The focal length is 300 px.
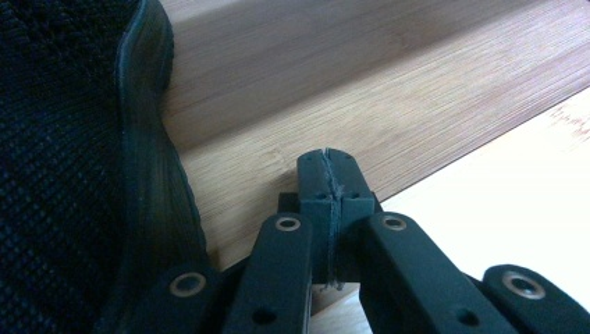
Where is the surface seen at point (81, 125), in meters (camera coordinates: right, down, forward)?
(-0.047, -0.009, 0.066)

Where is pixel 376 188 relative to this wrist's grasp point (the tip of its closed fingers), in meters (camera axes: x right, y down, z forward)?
(0.022, 0.001, 0.003)

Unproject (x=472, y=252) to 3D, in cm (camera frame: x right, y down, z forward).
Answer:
(6.2, 3.0, 10.5)

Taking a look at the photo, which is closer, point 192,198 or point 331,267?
point 331,267

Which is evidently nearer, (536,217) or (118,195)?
(118,195)

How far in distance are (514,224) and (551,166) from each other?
33mm

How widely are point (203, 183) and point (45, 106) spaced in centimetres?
6.7

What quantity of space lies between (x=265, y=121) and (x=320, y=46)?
57 millimetres

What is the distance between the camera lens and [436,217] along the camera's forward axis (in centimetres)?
11.1

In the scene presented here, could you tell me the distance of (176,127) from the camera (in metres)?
0.14

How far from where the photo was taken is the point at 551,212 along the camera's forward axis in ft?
0.36

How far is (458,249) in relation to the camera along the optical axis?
0.346 feet

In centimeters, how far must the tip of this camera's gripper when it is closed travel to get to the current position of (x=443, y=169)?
5.1

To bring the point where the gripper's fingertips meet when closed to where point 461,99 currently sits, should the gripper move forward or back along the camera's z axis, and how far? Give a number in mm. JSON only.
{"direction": "forward", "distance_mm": 23}

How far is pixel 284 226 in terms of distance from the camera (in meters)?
0.07

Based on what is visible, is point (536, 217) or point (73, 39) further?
point (536, 217)

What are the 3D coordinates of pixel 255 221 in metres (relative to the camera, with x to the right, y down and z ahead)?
(-0.015, 0.020, 0.112)

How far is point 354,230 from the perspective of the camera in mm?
79

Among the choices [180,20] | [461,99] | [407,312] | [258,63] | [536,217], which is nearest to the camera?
[407,312]

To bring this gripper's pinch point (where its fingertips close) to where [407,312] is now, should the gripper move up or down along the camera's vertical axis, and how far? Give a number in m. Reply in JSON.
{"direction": "down", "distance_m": 0.018}

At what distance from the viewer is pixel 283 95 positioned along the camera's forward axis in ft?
0.47

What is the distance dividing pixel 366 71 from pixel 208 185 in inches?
3.68

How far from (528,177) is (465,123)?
3.2 cm

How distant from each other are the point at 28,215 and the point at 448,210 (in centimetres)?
11.8

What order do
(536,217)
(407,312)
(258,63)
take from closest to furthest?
(407,312) → (536,217) → (258,63)

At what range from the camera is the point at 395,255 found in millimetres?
60

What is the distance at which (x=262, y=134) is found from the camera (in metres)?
0.13
